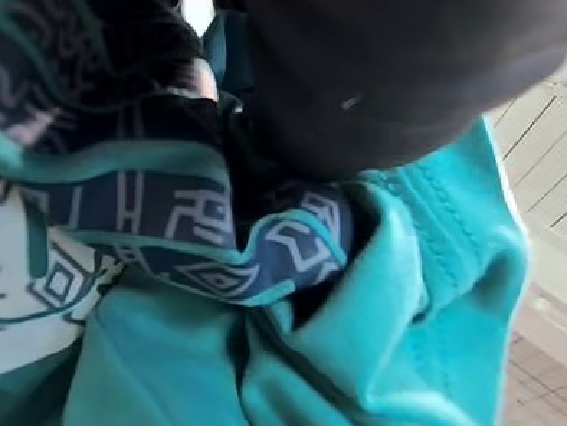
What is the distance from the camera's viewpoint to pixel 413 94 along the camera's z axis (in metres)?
0.082

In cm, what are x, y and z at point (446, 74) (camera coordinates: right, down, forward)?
(2.7, -2.3, 7.8)

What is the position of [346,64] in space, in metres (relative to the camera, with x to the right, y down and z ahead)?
(0.010, -0.025, 0.078)

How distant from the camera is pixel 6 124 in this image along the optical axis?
0.070m

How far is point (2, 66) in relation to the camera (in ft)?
0.224

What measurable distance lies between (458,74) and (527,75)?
0.015m

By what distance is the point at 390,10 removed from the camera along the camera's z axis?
68 mm

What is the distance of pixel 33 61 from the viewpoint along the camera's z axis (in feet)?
0.235

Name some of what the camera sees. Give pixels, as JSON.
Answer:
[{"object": "garment", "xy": [334, 399]}]

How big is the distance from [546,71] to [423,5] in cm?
3.1

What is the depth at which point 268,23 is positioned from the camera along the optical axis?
0.076 meters

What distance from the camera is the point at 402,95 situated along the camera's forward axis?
0.082 meters

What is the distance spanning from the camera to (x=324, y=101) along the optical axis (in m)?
0.085
